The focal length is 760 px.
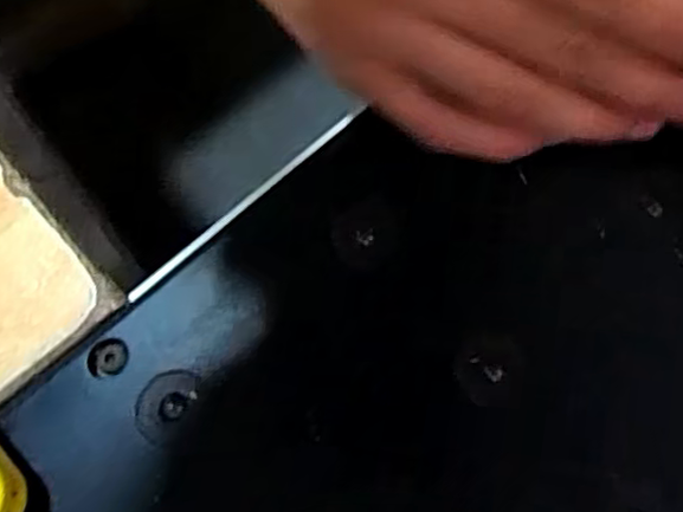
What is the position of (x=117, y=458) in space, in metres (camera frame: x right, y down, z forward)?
(-0.061, 0.055, 0.242)

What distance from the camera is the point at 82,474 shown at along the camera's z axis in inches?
9.55

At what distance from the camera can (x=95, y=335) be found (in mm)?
254

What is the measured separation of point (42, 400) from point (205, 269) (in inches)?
2.30

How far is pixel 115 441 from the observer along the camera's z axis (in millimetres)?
243

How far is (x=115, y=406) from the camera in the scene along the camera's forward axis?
0.247 m

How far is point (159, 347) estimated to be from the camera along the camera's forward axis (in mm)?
248

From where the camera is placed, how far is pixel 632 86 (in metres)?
0.202

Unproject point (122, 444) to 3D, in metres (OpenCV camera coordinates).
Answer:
(-0.060, 0.052, 0.243)

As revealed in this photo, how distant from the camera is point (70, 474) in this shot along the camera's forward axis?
0.244 m

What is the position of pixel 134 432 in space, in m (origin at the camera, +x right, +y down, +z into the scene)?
(-0.057, 0.049, 0.243)

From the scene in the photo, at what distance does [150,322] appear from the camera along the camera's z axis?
250mm

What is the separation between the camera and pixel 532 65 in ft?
0.670
